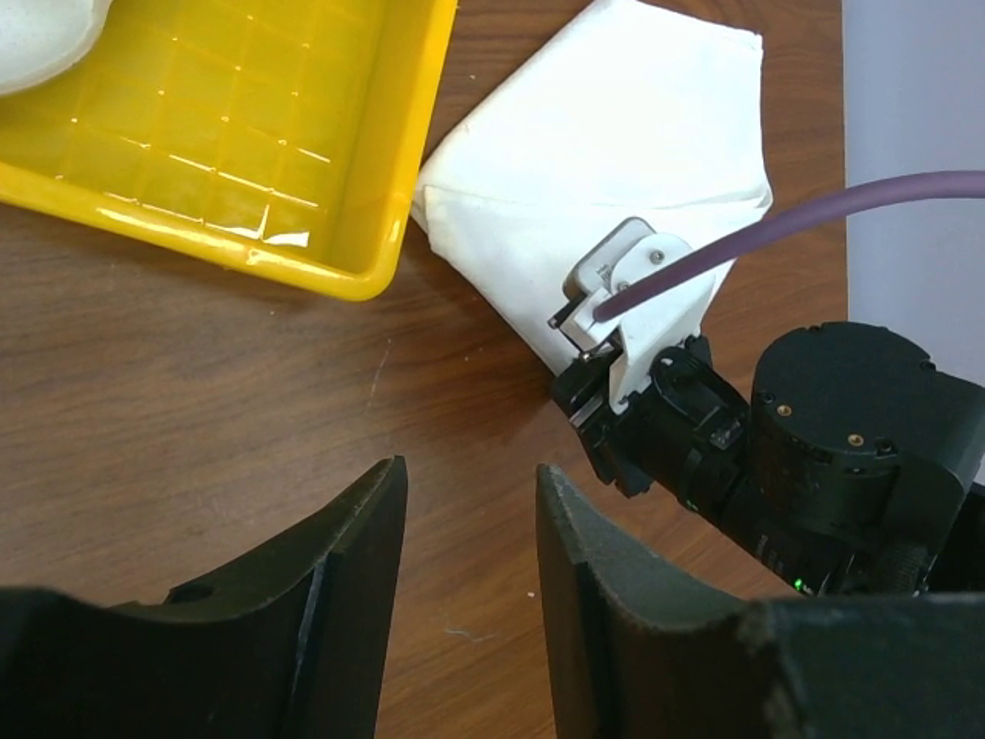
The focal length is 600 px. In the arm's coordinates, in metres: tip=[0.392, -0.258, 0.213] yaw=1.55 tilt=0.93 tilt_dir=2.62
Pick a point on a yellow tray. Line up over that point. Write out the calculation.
Yellow tray: at (240, 134)
Spot straight below the gripper: (278, 401)
Error right in the picture ≈ -0.018 m
Error up in the picture ≈ 0.132 m
Picture right, in the arm's axes = (cos(yaw), sin(yaw)) = (cos(1.55), sin(1.55)) = (0.021, 1.000)
Picture up, in the arm's axes = (-sin(yaw), cos(yaw)) = (-1.000, 0.021)
Move = error right · picture right + error up · picture up = -0.018 · (0.021, 1.000) + 0.132 · (-1.000, 0.021) = (-0.132, -0.015) m
Target = tip + move = (0.392, -0.258) + (-0.132, -0.015) = (0.260, -0.273) m
Distance to move = √((-0.132)² + (-0.015)²) = 0.133 m
Already lined up (within 0.02 m)? 0.133 ≥ 0.02, so no
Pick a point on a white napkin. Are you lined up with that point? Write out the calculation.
White napkin: at (631, 116)
Spot straight below the gripper: (278, 401)
Error right in the picture ≈ 0.242 m
Error up in the picture ≈ 0.191 m
Picture right, in the arm's axes = (cos(yaw), sin(yaw)) = (cos(1.55), sin(1.55)) = (0.021, 1.000)
Picture up, in the arm's axes = (-sin(yaw), cos(yaw)) = (-1.000, 0.021)
Move = error right · picture right + error up · picture up = 0.242 · (0.021, 1.000) + 0.191 · (-1.000, 0.021) = (-0.186, 0.246) m
Target = tip + move = (0.392, -0.258) + (-0.186, 0.246) = (0.206, -0.012) m
Distance to move = √((-0.186)² + 0.246²) = 0.308 m
Lined up (within 0.02 m)? 0.308 ≥ 0.02, so no
